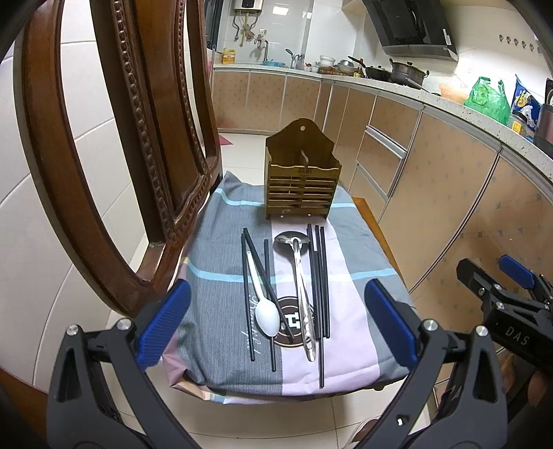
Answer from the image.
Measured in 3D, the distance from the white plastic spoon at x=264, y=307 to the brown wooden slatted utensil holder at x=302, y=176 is 24.3 cm.
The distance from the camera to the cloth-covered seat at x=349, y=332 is 25.9 cm.
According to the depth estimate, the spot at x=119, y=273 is 14.9 cm from the camera.
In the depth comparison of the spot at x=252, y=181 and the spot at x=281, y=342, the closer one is the spot at x=281, y=342.
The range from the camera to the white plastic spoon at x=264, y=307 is 27.6 cm.
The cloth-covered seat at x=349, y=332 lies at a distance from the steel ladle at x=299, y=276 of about 12.0 cm.
